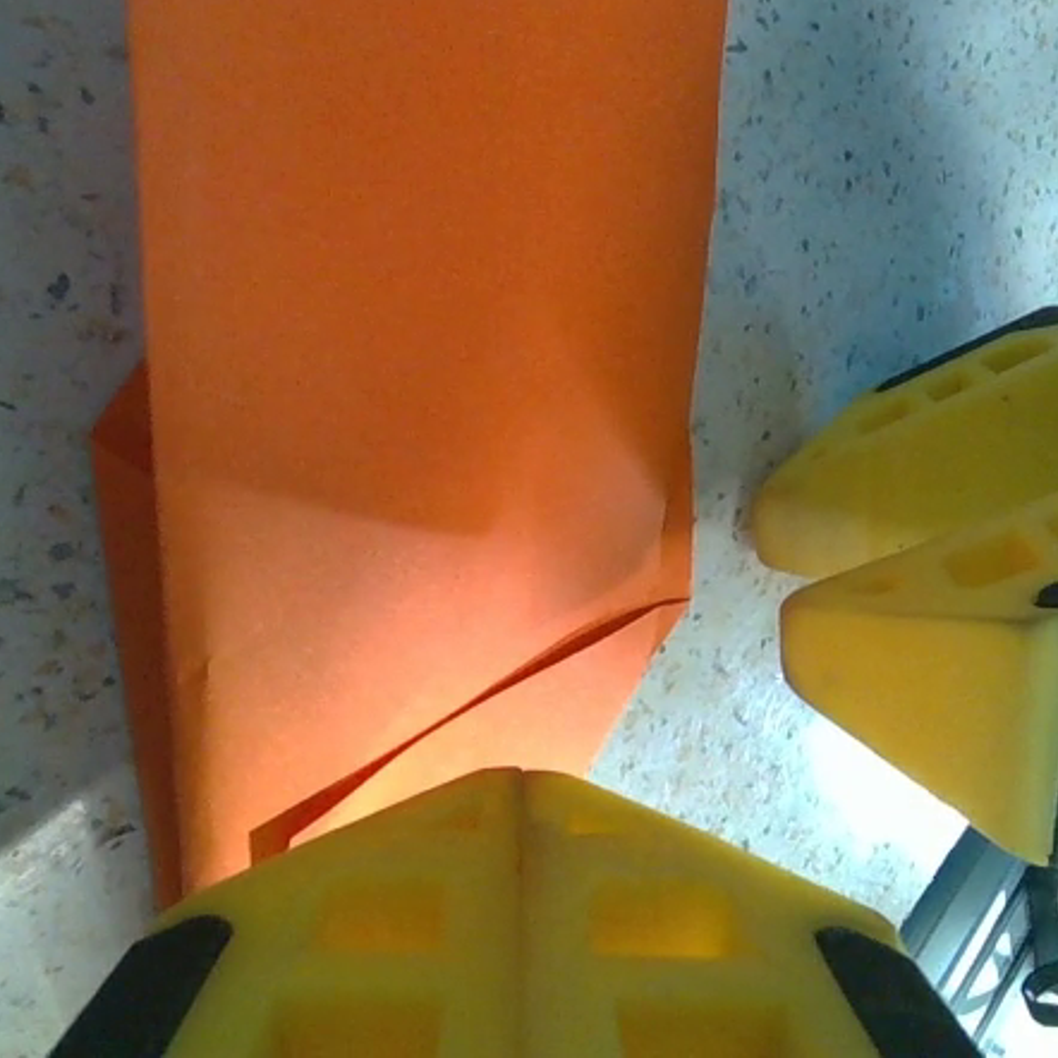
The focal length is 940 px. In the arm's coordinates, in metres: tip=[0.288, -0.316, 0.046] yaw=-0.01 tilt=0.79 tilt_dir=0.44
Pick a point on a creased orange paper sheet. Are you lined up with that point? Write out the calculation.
Creased orange paper sheet: at (424, 123)
Going straight down, the gripper lands at: (345, 722)
Error right in the image ≈ 0.009 m
Error up in the image ≈ 0.072 m
Image right, in the arm's axes = (cos(yaw), sin(yaw)) = (cos(-0.01), sin(-0.01)) = (1.000, -0.010)
Image up, in the arm's axes = (-sin(yaw), cos(yaw)) = (0.010, 1.000)
Move = error right × image right + error up × image up = 0.009 × (1.000, -0.010) + 0.072 × (0.010, 1.000) = (0.010, 0.072) m
Goal = tip + move = (0.288, -0.316) + (0.010, 0.072) = (0.298, -0.244) m
Distance to move = √(0.010² + 0.072²) = 0.073 m
Lined up (within 0.02 m)? 0.073 ≥ 0.02, so no
